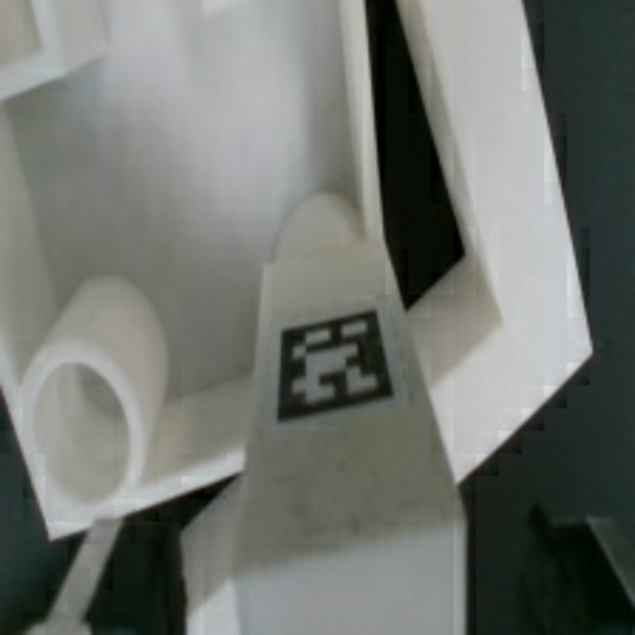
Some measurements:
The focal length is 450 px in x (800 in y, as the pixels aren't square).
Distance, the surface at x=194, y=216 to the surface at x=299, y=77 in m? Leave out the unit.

0.040

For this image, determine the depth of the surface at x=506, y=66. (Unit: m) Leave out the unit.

0.104

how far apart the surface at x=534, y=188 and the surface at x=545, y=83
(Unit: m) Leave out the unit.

0.034

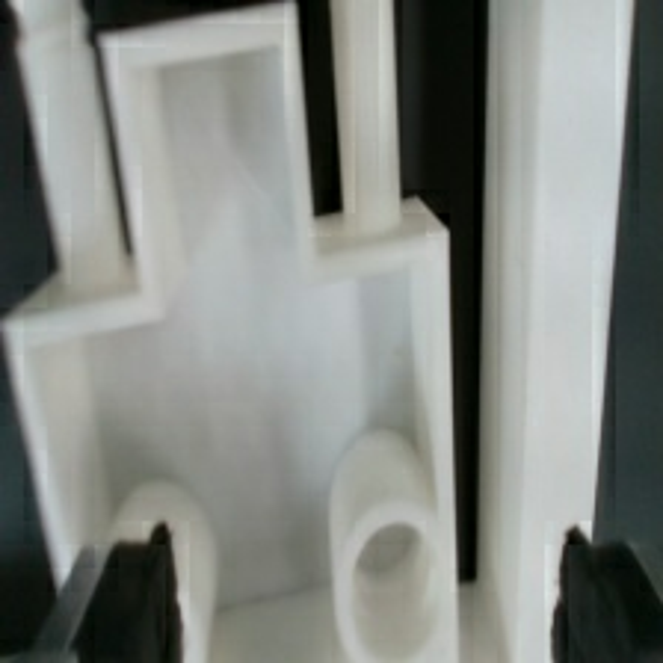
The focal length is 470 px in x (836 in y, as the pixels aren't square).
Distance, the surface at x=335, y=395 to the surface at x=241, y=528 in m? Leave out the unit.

0.041

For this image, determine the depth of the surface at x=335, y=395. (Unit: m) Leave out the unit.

0.150

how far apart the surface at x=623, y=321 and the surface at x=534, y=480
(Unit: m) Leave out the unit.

0.051

